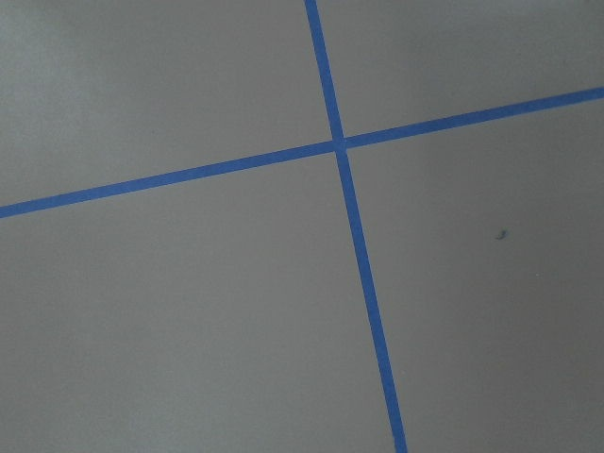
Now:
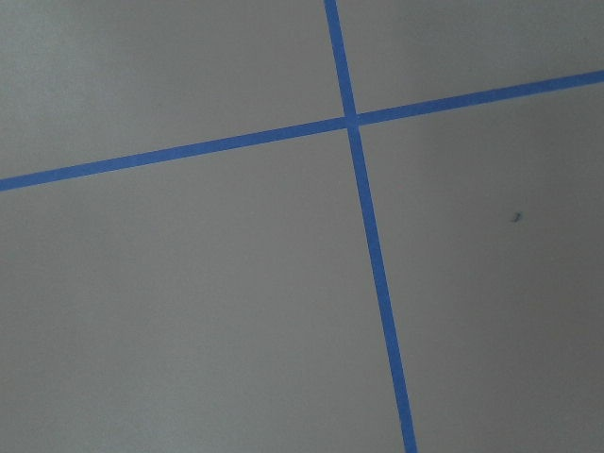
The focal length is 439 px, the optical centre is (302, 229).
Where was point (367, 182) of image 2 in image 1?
[356, 203]
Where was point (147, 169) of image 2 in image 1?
[143, 194]
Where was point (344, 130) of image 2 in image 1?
[333, 154]
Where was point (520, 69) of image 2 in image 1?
[501, 91]
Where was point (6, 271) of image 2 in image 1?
[6, 296]
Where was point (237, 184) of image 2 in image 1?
[230, 207]
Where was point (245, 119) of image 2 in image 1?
[237, 144]
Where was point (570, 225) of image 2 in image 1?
[553, 241]
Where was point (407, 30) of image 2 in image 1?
[391, 56]
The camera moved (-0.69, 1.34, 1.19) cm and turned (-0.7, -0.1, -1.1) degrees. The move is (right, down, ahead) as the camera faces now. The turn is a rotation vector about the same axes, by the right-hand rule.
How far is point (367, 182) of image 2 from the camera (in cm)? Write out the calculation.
Same point in image 1: (356, 203)
Lens distortion: small
Corrected for the turn = (356, 203) rotated by (0.7, 0.1, 1.1) degrees = (357, 199)
Disparity in y = 199 - 182 = 17 px
Pixels from centre = 199 - 229 = -30 px
Depth = (focal length * move down - pixels from centre * move ahead) / disparity = (439 * 1.34 - (-30) * 1.19) / 17 = (588.26 - (-35.7)) / 17 = 623.96 / 17 = 36.7 cm
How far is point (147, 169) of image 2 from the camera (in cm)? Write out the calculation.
Same point in image 1: (143, 194)
Lens distortion: small
Corrected for the turn = (143, 194) rotated by (0.7, 0.1, 1.1) degrees = (144, 186)
Disparity in y = 186 - 169 = 17 px
Pixels from centre = 186 - 229 = -43 px
Depth = (focal length * move down - pixels from centre * move ahead) / disparity = (439 * 1.34 - (-43) * 1.19) / 17 = (588.26 - (-51.17)) / 17 = 639.43 / 17 = 37.6 cm
